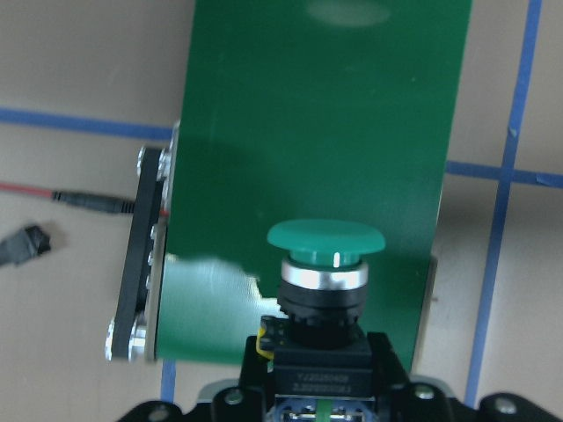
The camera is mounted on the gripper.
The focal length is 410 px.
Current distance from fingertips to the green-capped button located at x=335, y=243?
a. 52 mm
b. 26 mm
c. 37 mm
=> a. 52 mm
